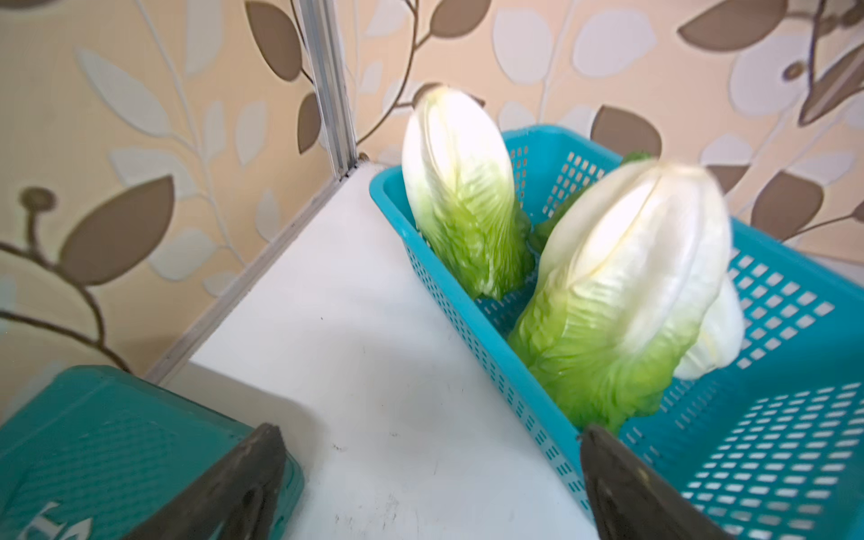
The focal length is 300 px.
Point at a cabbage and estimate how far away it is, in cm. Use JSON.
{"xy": [457, 169], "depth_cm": 25.0}
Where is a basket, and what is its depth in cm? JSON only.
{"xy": [751, 437], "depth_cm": 21.2}
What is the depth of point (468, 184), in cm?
25.0
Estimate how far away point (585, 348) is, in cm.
20.0
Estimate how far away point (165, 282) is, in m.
0.287
